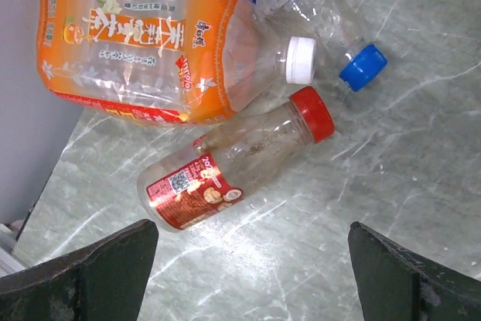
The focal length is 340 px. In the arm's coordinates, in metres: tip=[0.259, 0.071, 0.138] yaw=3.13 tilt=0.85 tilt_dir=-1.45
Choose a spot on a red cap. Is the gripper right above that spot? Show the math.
Red cap: at (305, 100)
Spot straight below the gripper: (283, 202)
Gap right in the image: about 0.019 m
Gap up in the image: about 0.075 m
Image right, in the arm's axes = (cos(yaw), sin(yaw)) = (cos(3.13), sin(3.13)) = (-1.000, 0.012)
Image up, in the arm's axes = (-sin(yaw), cos(yaw)) = (-0.012, -1.000)
Move = gap right * image right + gap up * image up = 0.019 * (-1.000, 0.012) + 0.075 * (-0.012, -1.000) = (-0.020, -0.075) m
New position = tip + move = (0.259, 0.071) + (-0.020, -0.075) = (0.239, -0.004) m
Distance to move = sqrt((-0.020)^2 + (-0.075)^2) = 0.078 m
Lined up (within 0.02 m)? 0.078 >= 0.02, so no
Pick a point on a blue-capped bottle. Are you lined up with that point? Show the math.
Blue-capped bottle: at (324, 19)
Spot straight below the gripper: (283, 202)
Gap right in the image: about 0.032 m
Gap up in the image: about 0.127 m
Image right, in the arm's axes = (cos(yaw), sin(yaw)) = (cos(3.13), sin(3.13)) = (-1.000, 0.012)
Image up, in the arm's axes = (-sin(yaw), cos(yaw)) = (-0.012, -1.000)
Move = gap right * image right + gap up * image up = 0.032 * (-1.000, 0.012) + 0.127 * (-0.012, -1.000) = (-0.034, -0.127) m
New position = tip + move = (0.259, 0.071) + (-0.034, -0.127) = (0.225, -0.056) m
Distance to move = sqrt((-0.034)^2 + (-0.127)^2) = 0.131 m
Lined up (within 0.02 m)? 0.131 >= 0.02, so no
